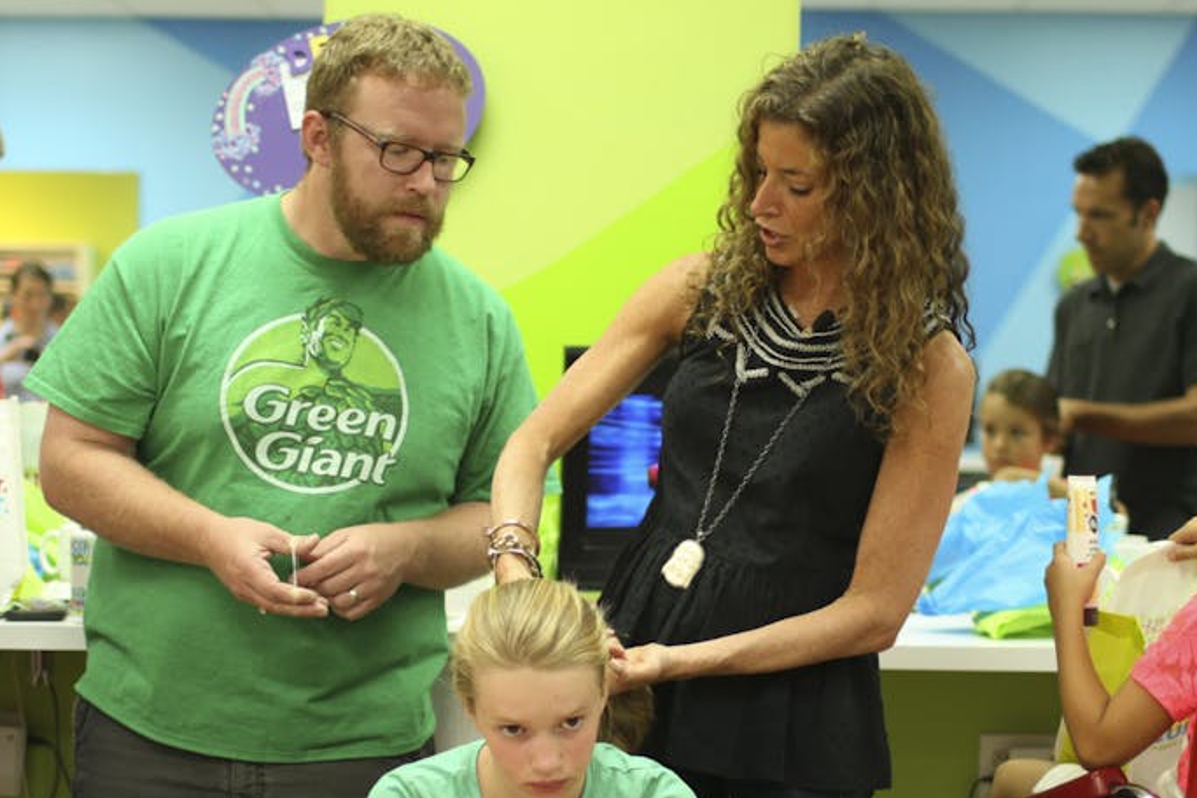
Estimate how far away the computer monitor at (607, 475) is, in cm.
325.2
